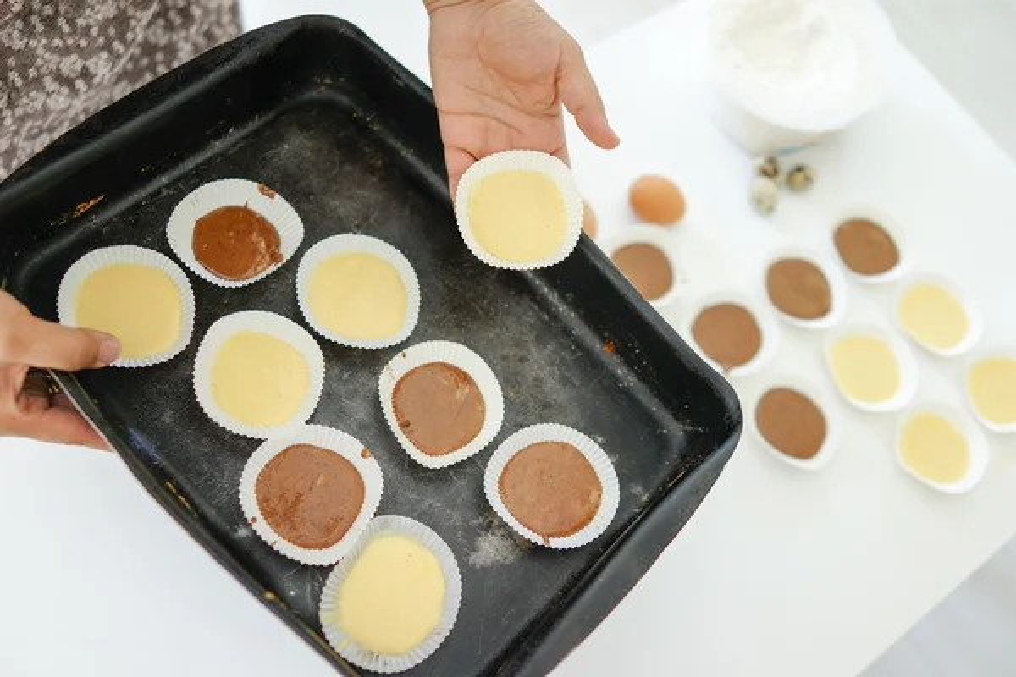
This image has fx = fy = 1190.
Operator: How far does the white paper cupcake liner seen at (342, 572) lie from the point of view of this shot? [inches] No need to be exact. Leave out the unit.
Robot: 21
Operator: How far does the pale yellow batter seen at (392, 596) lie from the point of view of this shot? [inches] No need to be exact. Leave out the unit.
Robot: 22
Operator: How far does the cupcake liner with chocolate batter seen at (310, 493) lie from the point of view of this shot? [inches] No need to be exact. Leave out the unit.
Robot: 22
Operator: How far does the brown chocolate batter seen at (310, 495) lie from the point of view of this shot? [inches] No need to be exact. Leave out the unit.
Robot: 22
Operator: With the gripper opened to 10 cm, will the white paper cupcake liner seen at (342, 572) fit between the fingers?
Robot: yes
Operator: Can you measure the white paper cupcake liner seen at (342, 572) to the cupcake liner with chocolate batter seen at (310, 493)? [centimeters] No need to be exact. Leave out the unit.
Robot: 4
